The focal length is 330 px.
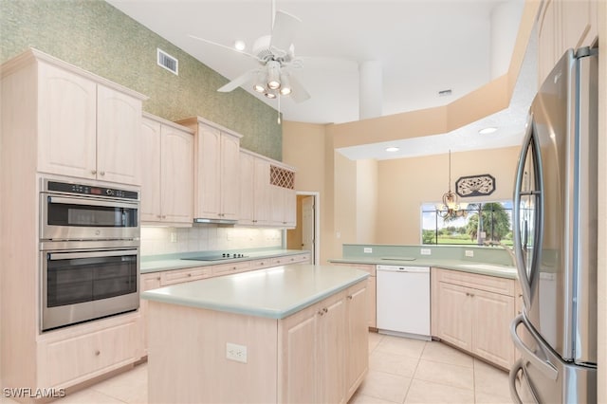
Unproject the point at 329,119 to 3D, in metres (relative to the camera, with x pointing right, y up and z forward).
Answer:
(0.53, 1.67, 6.68)

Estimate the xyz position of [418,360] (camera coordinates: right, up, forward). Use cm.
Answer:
(111, -153, 320)

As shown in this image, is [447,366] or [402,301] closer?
[447,366]

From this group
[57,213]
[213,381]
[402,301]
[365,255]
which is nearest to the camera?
[213,381]

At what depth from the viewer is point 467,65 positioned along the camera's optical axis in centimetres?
449

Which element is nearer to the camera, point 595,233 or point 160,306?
point 595,233

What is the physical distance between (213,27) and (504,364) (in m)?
4.45

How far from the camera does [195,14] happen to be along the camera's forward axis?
3.51 meters

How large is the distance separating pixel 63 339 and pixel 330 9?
12.2 feet

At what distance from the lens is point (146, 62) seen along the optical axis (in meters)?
3.72

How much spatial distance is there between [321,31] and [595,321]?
12.1ft

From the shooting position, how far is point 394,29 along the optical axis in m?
3.71

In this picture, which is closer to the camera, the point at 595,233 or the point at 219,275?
the point at 595,233

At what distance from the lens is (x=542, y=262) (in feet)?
3.75

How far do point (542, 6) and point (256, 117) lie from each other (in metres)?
4.67

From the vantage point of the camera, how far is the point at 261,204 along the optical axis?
531 centimetres

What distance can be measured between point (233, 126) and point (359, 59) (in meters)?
2.13

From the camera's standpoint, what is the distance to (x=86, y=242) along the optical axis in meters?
2.55

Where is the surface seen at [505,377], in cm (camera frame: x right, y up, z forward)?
(175, -152, 286)

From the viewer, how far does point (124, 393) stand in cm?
250

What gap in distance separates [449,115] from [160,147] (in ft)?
10.2

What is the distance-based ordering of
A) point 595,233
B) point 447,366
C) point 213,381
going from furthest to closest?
1. point 447,366
2. point 213,381
3. point 595,233

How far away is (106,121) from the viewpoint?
2.74 meters
